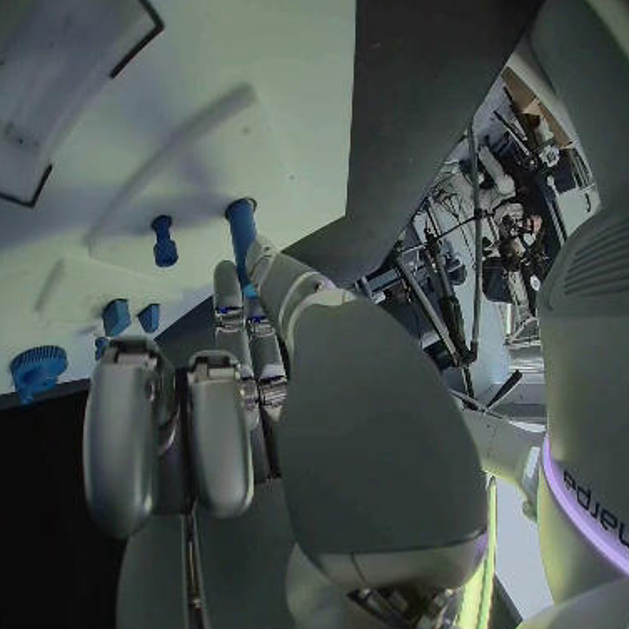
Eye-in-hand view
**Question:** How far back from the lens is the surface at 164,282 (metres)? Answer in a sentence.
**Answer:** The surface at 164,282 sits 0.162m from the camera.

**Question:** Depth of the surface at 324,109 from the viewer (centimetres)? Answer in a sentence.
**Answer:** In camera coordinates, the surface at 324,109 has a depth of 10.7cm.

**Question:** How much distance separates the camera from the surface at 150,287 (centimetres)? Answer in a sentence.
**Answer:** From the viewpoint of this photo, the surface at 150,287 is 15.4cm away.

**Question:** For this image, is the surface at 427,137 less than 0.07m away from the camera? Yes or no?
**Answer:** no

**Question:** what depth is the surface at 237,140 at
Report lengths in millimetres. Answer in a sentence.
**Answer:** In this image, the depth of the surface at 237,140 is roughly 97mm.

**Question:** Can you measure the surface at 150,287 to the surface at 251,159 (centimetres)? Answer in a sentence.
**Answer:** distance from the surface at 150,287 to the surface at 251,159 is roughly 11.7cm

